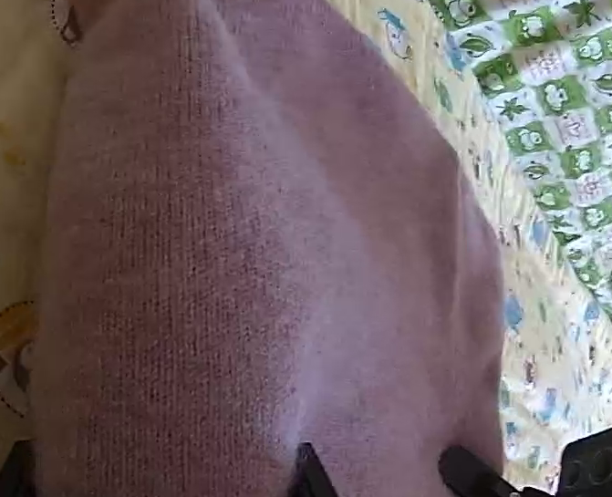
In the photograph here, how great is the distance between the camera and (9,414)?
4.54 inches

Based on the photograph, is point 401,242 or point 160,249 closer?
point 160,249

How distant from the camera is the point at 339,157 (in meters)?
0.190

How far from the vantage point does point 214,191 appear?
111 mm

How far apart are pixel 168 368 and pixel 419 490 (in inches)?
5.43

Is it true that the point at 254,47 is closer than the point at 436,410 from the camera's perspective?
Yes

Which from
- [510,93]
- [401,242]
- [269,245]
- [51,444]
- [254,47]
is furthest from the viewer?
[510,93]

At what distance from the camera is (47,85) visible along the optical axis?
0.145 m

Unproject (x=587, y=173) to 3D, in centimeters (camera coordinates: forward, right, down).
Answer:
(49.6, 27.7, -7.7)

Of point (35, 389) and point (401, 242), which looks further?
point (401, 242)

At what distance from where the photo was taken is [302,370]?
0.117 meters

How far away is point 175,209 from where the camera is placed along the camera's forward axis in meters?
0.105

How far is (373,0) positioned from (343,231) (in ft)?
0.647

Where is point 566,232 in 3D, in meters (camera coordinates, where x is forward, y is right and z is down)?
(0.568, 0.286, -0.023)

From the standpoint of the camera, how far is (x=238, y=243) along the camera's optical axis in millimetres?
110

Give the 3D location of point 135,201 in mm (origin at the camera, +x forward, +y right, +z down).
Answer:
(103, -32, -9)

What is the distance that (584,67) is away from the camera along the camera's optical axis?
40.3cm

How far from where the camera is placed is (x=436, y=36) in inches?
14.41

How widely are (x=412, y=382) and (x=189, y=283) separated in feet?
0.406

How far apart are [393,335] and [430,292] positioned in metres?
0.039

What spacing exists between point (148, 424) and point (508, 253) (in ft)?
1.366

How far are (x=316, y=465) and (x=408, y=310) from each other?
0.104 m

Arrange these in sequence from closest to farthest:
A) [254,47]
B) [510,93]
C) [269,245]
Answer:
[269,245]
[254,47]
[510,93]
